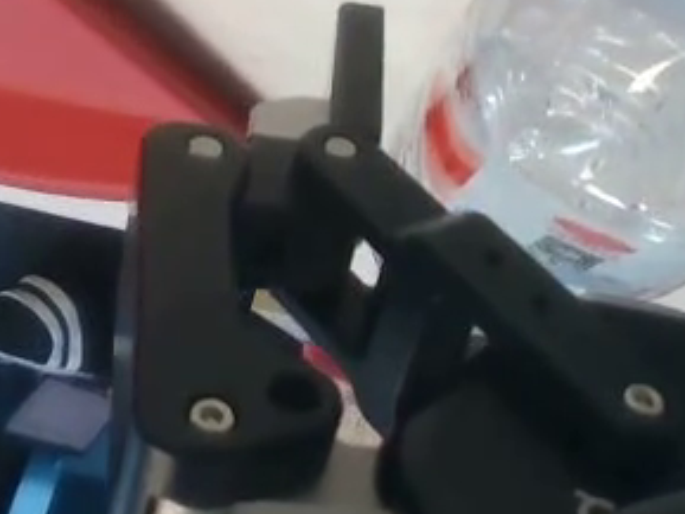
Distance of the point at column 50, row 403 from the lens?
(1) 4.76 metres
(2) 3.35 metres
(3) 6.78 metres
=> (2)
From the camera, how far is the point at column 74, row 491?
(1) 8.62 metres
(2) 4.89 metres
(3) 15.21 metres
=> (2)
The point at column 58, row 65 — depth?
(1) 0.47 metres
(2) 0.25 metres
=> (1)
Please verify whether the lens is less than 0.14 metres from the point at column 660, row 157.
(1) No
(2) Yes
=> (1)
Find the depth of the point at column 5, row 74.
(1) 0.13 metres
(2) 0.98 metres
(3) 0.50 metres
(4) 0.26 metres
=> (3)
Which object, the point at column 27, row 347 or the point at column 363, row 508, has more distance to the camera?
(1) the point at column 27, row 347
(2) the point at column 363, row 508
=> (1)
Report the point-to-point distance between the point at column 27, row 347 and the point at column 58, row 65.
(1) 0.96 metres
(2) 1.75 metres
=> (2)
